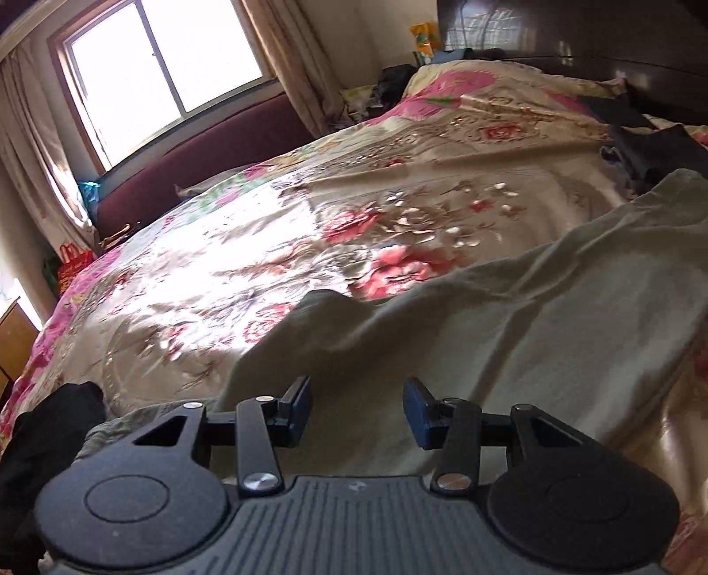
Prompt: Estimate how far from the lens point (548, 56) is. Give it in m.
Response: 0.74 meters

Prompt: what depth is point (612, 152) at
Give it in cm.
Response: 36 centimeters

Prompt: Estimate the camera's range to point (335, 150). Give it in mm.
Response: 885 millimeters

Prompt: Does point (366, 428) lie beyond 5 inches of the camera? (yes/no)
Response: yes

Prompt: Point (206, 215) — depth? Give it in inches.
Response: 33 inches

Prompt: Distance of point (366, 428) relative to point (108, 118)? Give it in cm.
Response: 265 centimeters

